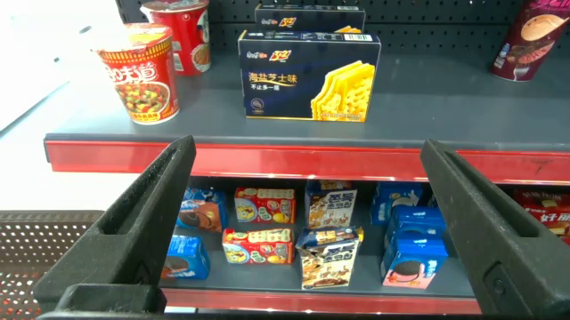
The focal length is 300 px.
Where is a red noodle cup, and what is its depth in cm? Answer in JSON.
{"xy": [137, 59], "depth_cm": 31.4}
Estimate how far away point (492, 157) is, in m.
0.351
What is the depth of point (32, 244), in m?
0.339
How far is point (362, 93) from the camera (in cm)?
35.7
